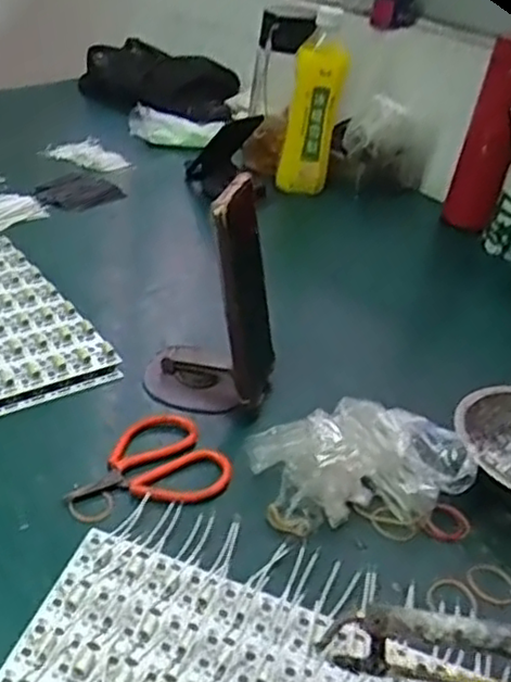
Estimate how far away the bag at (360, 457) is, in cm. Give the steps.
Edges: (251, 470), (471, 457)
True size ≈ 14.9 cm
Size in the image = sqrt((471 - 251)^2 + (470 - 457)^2) = 220 px
Focal length ≈ 740 px
Distance from the camera = focal length * true size / size in the image = 740 * 14.9 / 220 = 50.1 cm
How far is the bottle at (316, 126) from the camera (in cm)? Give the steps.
Edges: (326, 41), (299, 193)
True size ≈ 18.1 cm
Size in the image = sqrt((326 - 299)^2 + (193 - 41)^2) = 154 px
Distance from the camera = focal length * true size / size in the image = 740 * 18.1 / 154 = 87.0 cm
